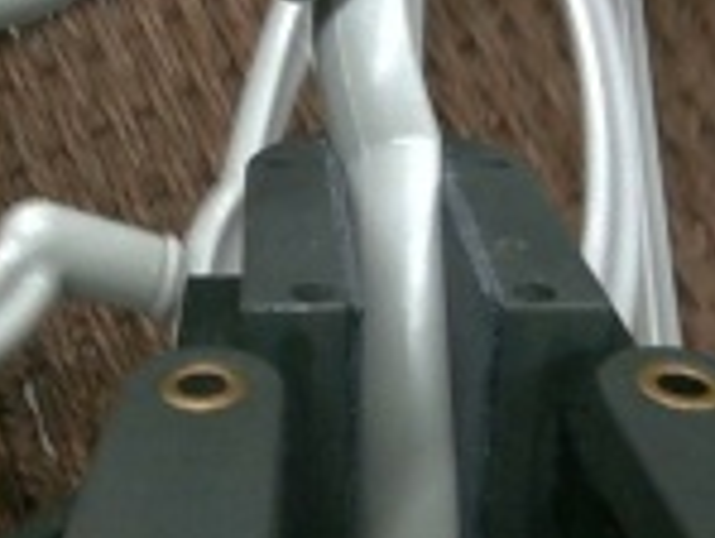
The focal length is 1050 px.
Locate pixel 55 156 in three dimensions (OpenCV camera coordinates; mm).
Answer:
(-78, -29, 262)

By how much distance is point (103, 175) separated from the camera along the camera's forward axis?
0.258 meters

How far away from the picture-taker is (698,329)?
0.740 feet

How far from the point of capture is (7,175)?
26.1cm

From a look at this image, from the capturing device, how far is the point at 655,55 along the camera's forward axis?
0.815ft

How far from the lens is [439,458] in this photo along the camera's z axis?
92mm

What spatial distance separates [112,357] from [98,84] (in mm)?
75

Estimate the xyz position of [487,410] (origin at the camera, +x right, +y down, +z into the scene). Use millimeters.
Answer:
(10, 11, 82)

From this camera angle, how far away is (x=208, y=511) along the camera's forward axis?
64mm

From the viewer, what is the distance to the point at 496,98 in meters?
0.252

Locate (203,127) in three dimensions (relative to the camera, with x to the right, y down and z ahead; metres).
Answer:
(-0.039, -0.036, 0.259)

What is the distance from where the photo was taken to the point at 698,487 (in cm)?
6.5

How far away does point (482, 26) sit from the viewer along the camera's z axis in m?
0.260
